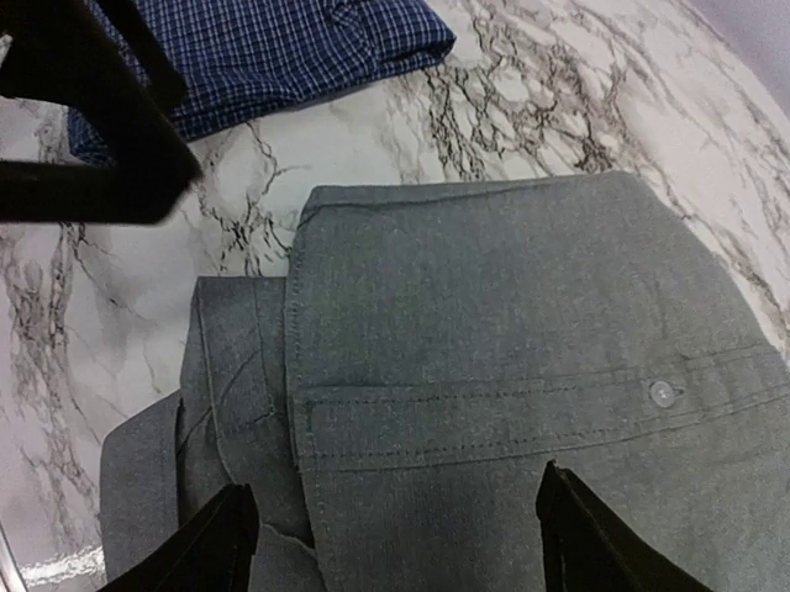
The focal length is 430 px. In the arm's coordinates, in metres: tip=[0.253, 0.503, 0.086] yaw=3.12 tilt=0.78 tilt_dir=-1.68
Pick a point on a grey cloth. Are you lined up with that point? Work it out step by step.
Grey cloth: at (484, 332)
Spot straight below the gripper: (378, 487)
Error right in the picture ≈ 0.044 m
Error up in the picture ≈ 0.056 m
Picture right, in the arm's axes = (cos(yaw), sin(yaw)) = (cos(3.12), sin(3.12)) = (-1.000, 0.022)
Picture up, in the arm's axes = (-sin(yaw), cos(yaw)) = (-0.022, -1.000)
Move = error right × picture right + error up × picture up = 0.044 × (-1.000, 0.022) + 0.056 × (-0.022, -1.000) = (-0.045, -0.055) m
Goal = tip + move = (0.253, 0.503) + (-0.045, -0.055) = (0.208, 0.448) m
Distance to move = √((-0.045)² + (-0.055)²) = 0.071 m
Lined up (within 0.02 m)? 0.071 ≥ 0.02, so no
